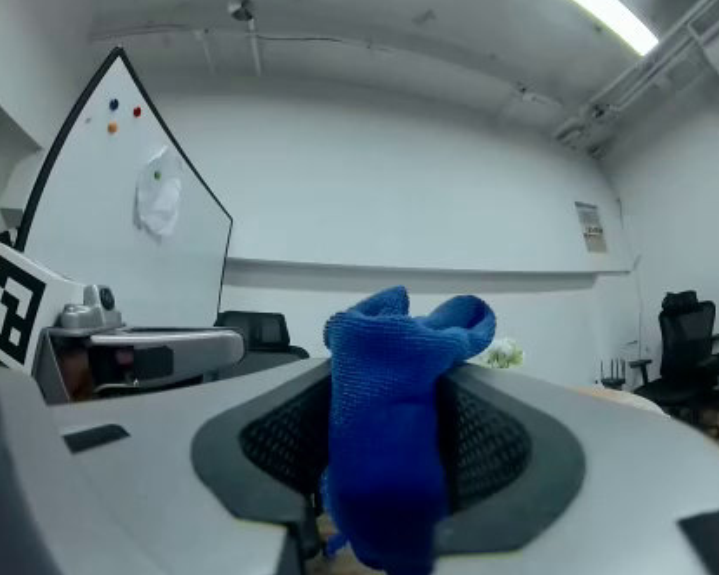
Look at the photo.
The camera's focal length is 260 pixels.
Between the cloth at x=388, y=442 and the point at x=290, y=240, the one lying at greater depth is the point at x=290, y=240.
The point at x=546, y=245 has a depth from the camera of six feet.
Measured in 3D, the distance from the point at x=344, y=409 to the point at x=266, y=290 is six feet.
